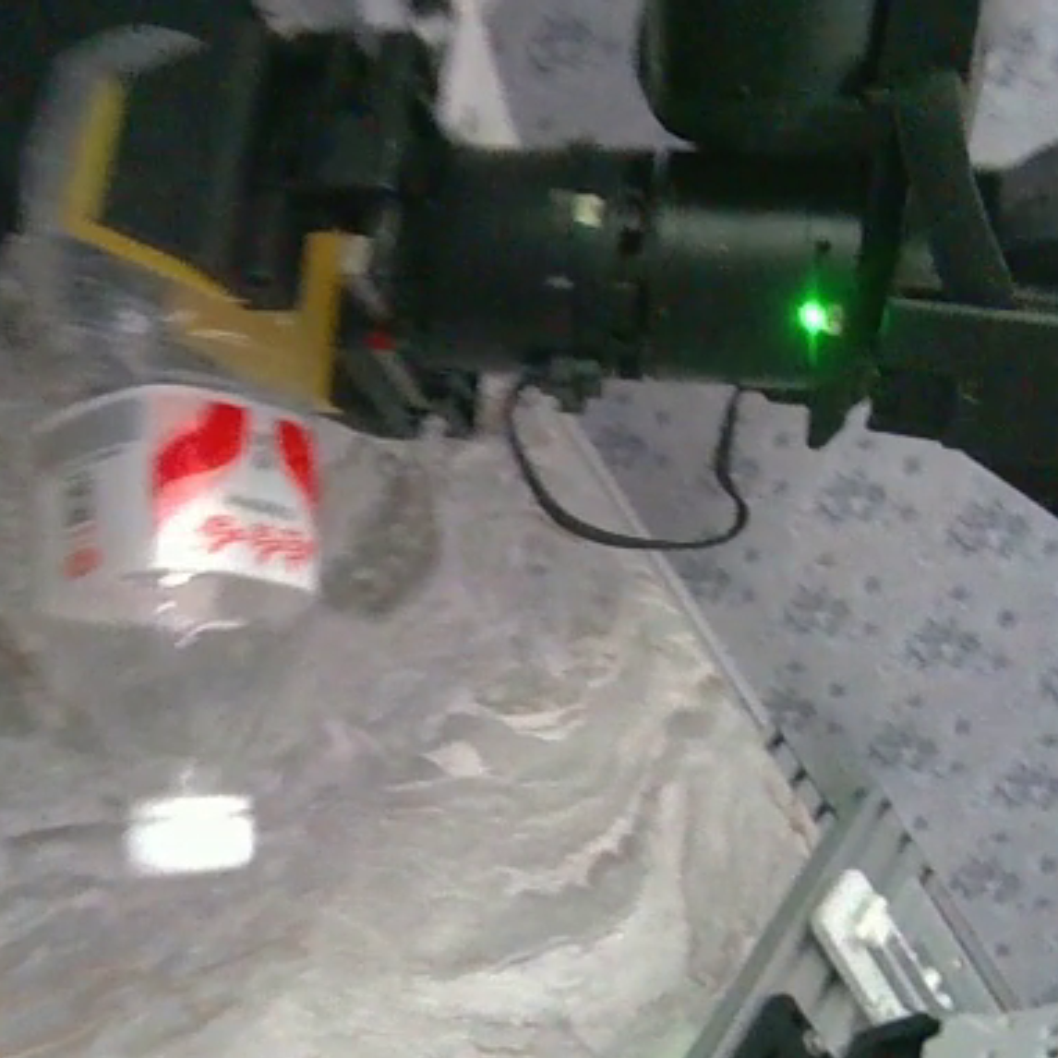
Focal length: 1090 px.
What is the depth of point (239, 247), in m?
0.244
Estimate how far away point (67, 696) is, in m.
0.434
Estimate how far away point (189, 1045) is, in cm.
41.5
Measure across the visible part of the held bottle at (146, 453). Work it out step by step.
Physical span ≈ 8.1 cm
Edges: (33, 458), (315, 446)
Span in pixels = √((315 − 33)² + (458 − 446)²) = 282 px
